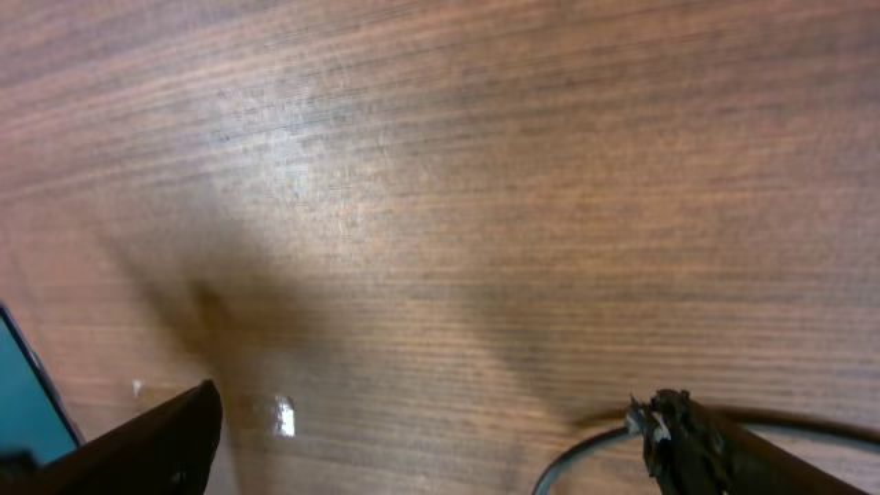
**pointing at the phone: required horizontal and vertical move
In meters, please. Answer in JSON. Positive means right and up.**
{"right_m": -0.141, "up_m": -0.057}

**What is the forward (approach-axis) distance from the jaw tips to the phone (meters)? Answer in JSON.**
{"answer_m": 0.042}

